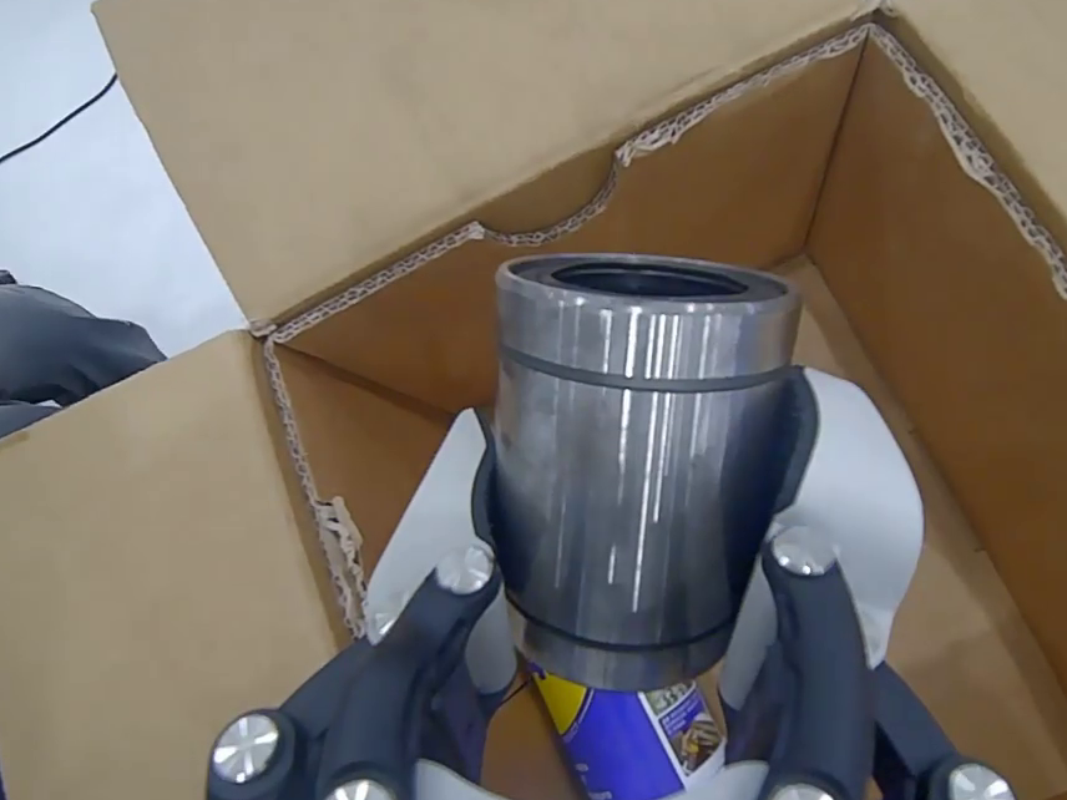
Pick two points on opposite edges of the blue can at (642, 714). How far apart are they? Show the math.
Physical size ≈ 6.0 cm
Endpoints: (561, 748), (700, 690)
Apparent size = √((700 − 561)² + (748 − 690)²) = 151 px
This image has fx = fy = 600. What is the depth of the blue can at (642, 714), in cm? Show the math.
Depth = focal length × physical size / apparent size = 600 × 6.0 / 151 = 23.8 cm
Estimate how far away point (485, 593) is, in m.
0.088
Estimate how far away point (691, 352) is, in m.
0.079
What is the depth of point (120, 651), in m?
0.175
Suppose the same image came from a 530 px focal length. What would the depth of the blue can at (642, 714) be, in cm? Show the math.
Depth = focal length × physical size / apparent size = 530 × 6.0 / 151 = 21.1 cm
